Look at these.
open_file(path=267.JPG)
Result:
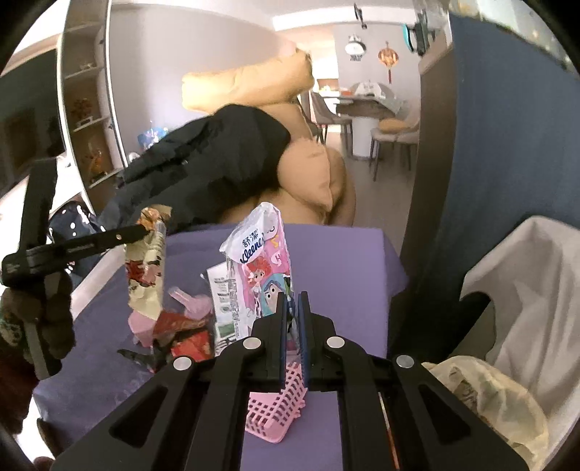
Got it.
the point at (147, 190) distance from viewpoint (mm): 531
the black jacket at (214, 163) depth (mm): 594
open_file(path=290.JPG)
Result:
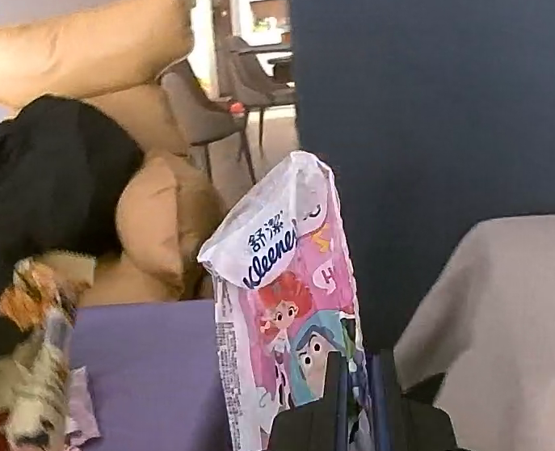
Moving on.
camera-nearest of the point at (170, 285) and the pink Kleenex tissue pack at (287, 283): pink Kleenex tissue pack at (287, 283)
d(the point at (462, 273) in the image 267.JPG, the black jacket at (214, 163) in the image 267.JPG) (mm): 663
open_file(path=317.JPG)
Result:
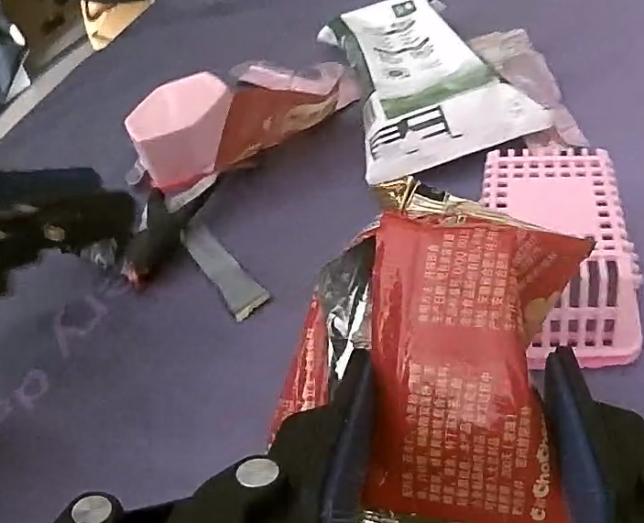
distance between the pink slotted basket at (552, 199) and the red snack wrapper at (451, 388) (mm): 100
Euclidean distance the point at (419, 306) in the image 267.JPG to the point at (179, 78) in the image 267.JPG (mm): 2766
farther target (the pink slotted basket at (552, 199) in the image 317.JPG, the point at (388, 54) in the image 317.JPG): point at (388, 54) in the image 317.JPG
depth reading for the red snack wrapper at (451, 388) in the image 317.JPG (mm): 104
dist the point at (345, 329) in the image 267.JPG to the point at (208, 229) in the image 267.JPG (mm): 362
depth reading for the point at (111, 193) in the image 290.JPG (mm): 874
